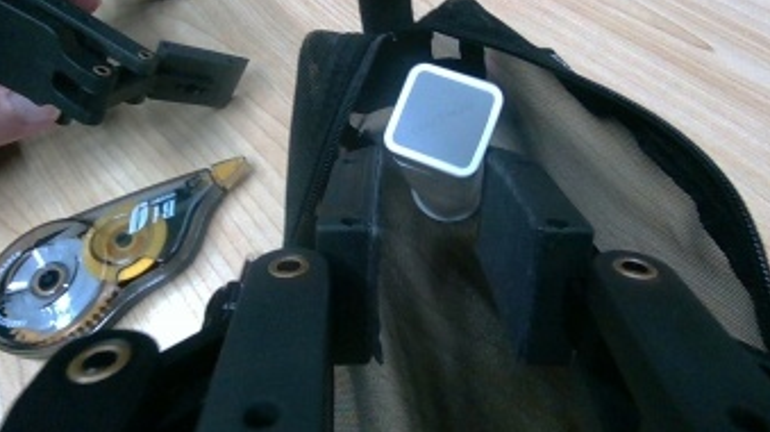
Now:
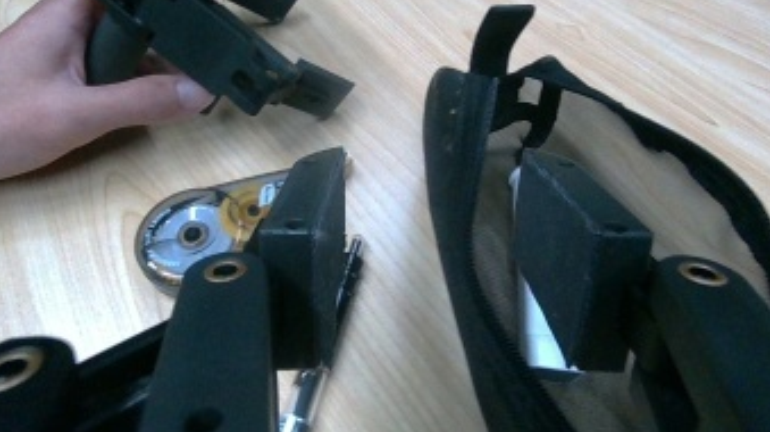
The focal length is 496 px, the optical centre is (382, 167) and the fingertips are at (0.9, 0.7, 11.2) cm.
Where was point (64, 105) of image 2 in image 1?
out of view
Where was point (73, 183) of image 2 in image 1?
out of view
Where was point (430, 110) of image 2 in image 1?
[299, 87]
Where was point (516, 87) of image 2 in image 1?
[428, 40]
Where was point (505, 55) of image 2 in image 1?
[404, 0]
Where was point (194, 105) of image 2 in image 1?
[39, 118]
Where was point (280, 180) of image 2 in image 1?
[156, 196]
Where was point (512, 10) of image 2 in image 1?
out of view
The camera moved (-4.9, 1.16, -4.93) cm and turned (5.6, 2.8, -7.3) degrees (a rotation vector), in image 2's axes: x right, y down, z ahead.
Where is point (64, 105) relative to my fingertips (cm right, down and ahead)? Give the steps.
In image 1: out of view, so can't triangulate
Depth: about 21.1 cm
Right of the camera: about -13.7 cm
Down from the camera: about -2.7 cm
Offset = (right, down, depth) - fingertips = (-13.7, -2.7, 21.1) - (0.9, 0.7, 11.2) = (-14.6, -3.4, 9.9) cm
Is that point where the fingertips would close? no
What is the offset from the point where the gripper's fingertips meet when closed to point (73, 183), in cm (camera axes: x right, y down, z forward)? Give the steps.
In image 1: out of view, so can't triangulate
Depth: about 24.5 cm
Right of the camera = (x - centre x) * depth / focal length = (73 - 382) * 24.5 / 496 = -15.3 cm
Down from the camera = (y - centre y) * depth / focal length = (183 - 167) * 24.5 / 496 = 0.8 cm
Offset = (right, down, depth) - fingertips = (-15.3, 0.8, 24.5) - (0.9, 0.7, 11.2) = (-16.2, 0.1, 13.3) cm
Is that point where the fingertips would close? no
